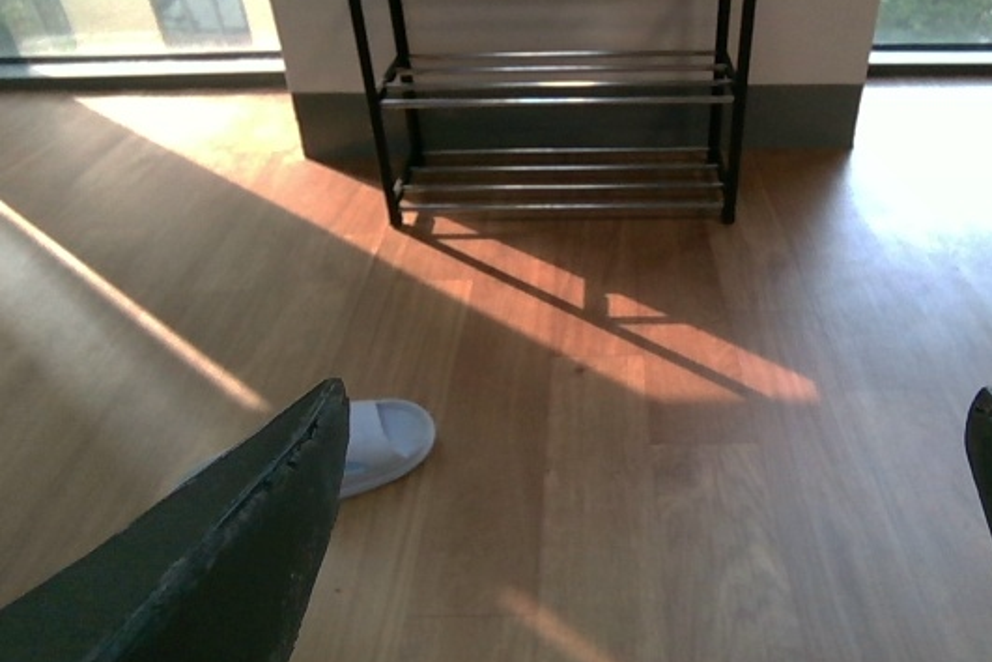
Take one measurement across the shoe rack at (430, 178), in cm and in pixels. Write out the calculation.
True span ≈ 54.7 cm
Opposite edges: (348, 3), (755, 3)
Span in the image = 755 - 348 = 407 px
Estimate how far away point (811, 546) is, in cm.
66.5
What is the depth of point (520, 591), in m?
0.633
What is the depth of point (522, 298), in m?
0.960
